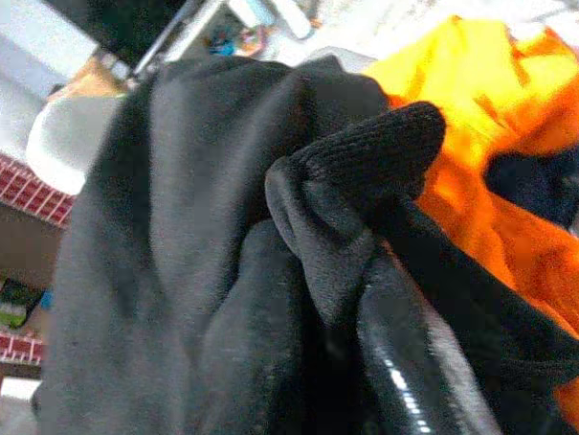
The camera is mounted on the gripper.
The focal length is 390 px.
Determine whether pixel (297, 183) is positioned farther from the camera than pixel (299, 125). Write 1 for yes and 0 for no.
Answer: 0
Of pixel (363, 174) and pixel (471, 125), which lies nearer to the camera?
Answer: pixel (363, 174)
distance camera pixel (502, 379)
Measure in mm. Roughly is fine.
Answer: 79
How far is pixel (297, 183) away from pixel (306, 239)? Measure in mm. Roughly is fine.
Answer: 12
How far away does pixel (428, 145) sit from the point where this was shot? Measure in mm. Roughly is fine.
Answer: 85
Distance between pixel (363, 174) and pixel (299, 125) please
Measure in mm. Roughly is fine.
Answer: 39
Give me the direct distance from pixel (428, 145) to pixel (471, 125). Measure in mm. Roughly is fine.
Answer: 107
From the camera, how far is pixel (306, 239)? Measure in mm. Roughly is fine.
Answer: 66
